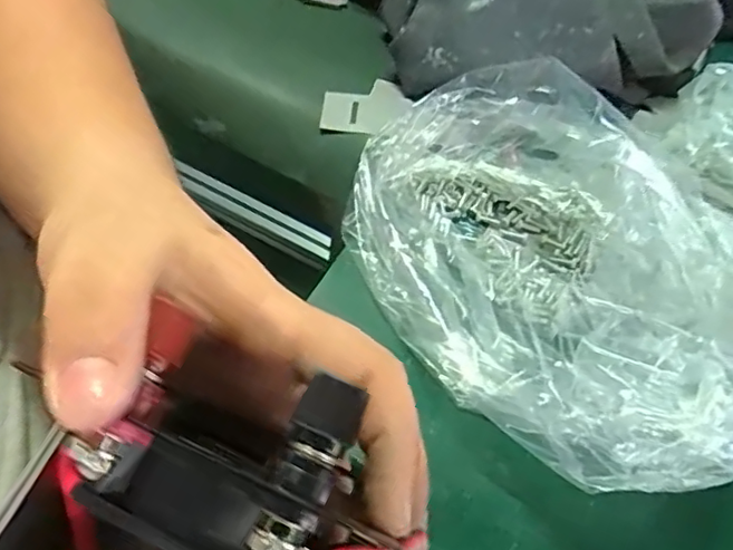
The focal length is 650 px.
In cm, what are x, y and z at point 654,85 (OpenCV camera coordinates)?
(16.3, -10.8, 37.5)

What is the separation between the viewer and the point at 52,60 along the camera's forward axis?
24.3 cm

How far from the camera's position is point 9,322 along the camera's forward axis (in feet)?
1.09

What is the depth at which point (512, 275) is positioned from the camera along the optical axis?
0.986ft

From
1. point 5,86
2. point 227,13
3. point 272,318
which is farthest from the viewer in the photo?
point 227,13

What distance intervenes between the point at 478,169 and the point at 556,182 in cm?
3.7

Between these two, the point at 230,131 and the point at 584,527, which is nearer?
the point at 584,527

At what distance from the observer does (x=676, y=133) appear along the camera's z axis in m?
0.36

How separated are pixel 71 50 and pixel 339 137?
132 mm

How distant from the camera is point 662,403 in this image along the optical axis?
9.29 inches

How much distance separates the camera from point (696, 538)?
251 mm

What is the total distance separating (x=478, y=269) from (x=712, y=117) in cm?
15.5

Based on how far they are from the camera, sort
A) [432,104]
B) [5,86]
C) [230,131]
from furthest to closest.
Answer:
[230,131]
[432,104]
[5,86]

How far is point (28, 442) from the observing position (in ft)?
1.05

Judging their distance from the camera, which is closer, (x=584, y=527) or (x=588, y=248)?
(x=584, y=527)

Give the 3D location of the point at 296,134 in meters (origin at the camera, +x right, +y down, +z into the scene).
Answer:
(-0.037, -0.074, 0.337)

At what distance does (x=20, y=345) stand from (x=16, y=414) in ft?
0.12

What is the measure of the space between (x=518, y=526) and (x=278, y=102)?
0.773 ft

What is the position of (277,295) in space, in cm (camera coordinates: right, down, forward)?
(-2.7, 0.6, 19.0)

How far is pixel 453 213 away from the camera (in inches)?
12.50

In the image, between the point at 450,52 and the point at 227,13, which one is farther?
the point at 227,13

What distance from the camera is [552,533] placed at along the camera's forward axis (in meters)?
0.25

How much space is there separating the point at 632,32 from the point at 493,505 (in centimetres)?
26.1
